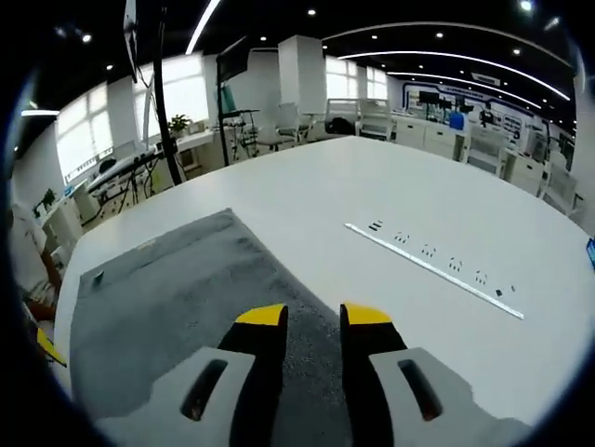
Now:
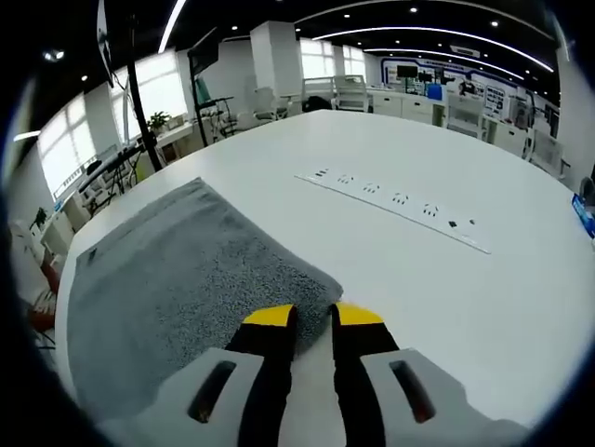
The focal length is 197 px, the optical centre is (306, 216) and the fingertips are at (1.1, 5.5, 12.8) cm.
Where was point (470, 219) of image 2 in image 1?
[511, 285]
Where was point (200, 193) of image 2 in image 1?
[230, 231]
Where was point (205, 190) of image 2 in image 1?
[237, 228]
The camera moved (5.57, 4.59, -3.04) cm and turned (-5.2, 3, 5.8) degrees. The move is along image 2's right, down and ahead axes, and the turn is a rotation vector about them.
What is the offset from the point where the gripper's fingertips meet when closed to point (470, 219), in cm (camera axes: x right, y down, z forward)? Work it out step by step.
In image 1: (511, 285)
Lens distortion: too large to triangulate
Estimated depth ≈ 18.0 cm
Right of the camera ≈ 20.3 cm
Down from the camera ≈ 0.3 cm
Offset = (right, down, depth) − fingertips = (20.3, 0.3, 18.0) − (1.1, 5.5, 12.8) = (19.2, -5.2, 5.2) cm
Between the fingers? no
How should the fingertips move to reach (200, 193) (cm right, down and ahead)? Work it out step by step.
In image 1: (230, 231)
Lens distortion: too large to triangulate
Estimated depth ≈ 28.1 cm
Right of the camera ≈ -17.0 cm
Down from the camera ≈ -3.7 cm
Offset = (right, down, depth) − fingertips = (-17.0, -3.7, 28.1) − (1.1, 5.5, 12.8) = (-18.1, -9.2, 15.3) cm
Between the fingers? no
